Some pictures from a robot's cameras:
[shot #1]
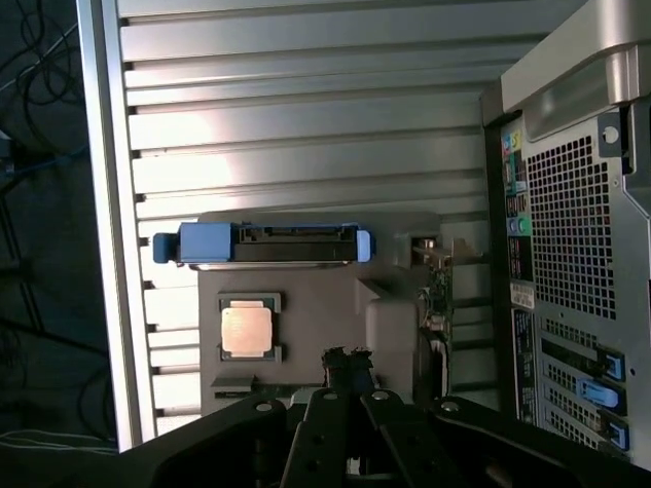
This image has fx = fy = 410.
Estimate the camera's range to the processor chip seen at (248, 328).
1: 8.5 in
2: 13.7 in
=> 2
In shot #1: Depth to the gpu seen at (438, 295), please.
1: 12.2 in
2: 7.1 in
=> 1
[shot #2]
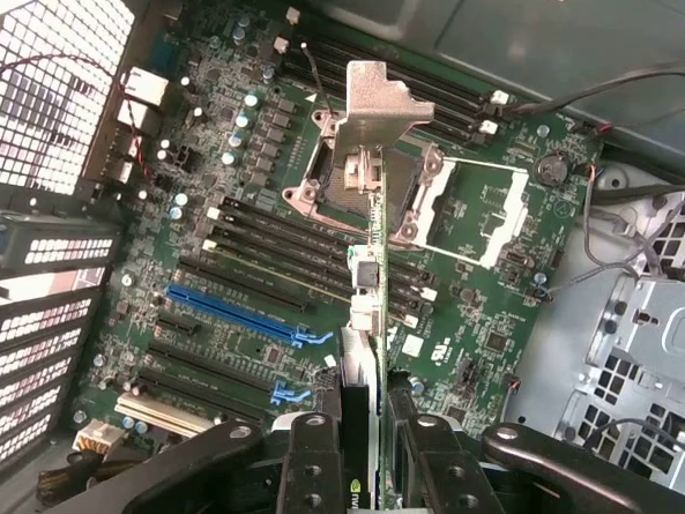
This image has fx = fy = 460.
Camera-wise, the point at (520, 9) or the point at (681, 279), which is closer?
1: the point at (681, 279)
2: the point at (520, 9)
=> 2
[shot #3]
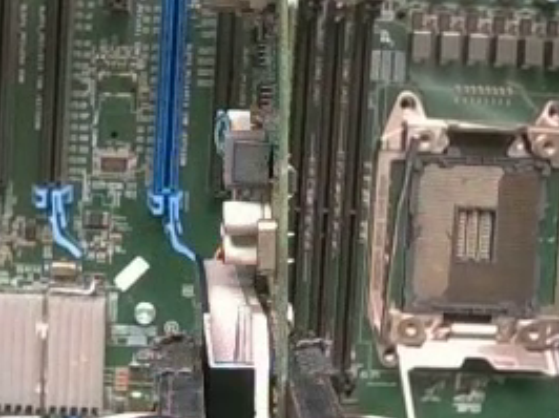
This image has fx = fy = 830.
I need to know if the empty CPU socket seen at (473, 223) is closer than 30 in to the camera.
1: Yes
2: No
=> 1
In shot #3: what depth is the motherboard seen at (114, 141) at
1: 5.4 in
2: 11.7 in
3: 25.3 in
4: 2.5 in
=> 2
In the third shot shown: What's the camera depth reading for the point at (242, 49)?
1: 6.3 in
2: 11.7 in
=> 2
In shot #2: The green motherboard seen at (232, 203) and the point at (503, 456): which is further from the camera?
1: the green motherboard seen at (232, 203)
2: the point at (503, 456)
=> 1
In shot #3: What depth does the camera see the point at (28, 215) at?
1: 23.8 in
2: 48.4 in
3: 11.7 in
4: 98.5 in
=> 3
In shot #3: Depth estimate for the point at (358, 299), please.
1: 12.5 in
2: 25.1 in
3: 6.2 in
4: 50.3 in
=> 1
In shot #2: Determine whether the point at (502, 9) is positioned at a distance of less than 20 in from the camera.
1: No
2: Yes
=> 2
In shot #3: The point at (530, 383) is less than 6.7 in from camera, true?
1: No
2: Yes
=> 1
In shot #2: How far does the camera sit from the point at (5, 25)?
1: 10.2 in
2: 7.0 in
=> 2
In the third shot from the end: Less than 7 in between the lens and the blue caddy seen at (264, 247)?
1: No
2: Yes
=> 1
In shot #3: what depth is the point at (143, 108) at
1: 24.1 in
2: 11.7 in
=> 2
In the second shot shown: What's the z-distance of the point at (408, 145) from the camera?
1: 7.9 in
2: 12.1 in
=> 2
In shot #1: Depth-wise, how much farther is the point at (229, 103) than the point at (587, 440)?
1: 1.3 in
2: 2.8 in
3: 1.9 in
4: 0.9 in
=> 2
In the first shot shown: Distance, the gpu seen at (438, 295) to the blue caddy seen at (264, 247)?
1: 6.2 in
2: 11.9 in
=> 1
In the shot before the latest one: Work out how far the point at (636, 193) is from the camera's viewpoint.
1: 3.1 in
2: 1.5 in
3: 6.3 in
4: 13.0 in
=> 4
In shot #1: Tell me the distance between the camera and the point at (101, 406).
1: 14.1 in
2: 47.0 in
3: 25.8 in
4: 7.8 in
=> 2
